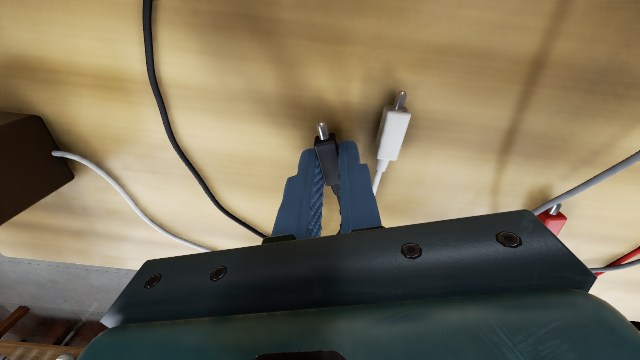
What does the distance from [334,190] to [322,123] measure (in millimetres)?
45

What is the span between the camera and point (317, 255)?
0.063 meters

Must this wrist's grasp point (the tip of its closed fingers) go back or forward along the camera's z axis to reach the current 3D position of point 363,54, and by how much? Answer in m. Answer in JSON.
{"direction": "back", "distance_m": 0.026}

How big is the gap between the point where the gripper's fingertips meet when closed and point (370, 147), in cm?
2.7

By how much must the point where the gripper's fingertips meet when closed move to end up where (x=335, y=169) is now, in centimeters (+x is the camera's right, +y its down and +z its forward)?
(0.2, 0.7, -1.0)

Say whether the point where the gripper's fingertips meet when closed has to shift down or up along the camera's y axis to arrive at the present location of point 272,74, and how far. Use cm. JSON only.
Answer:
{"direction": "up", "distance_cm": 4.5}

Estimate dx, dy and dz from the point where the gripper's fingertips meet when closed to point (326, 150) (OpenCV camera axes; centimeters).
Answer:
(-0.3, -0.3, -1.7)

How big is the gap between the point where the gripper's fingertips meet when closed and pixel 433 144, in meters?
0.065

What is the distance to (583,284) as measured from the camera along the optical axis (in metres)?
0.045

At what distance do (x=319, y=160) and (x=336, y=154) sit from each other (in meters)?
0.010

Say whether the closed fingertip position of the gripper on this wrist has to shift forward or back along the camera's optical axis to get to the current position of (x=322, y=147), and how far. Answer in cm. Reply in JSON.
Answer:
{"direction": "back", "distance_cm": 1.8}

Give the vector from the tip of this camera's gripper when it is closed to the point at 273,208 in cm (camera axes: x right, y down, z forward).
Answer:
(-4.3, 3.5, 3.7)

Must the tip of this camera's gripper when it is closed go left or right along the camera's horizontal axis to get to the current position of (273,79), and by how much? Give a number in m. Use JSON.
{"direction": "left", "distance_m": 0.033}

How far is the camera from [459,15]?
11.5 cm

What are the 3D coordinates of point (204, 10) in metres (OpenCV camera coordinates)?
(-0.056, -0.083, 0.119)

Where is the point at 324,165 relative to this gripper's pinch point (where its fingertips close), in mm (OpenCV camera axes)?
(-4, 5, -11)

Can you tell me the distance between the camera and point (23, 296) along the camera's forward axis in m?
1.890

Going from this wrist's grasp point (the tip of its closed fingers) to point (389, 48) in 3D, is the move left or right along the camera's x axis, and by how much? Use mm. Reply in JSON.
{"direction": "right", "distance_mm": 29}

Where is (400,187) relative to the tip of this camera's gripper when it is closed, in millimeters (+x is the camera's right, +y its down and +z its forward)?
(50, 19, 20)
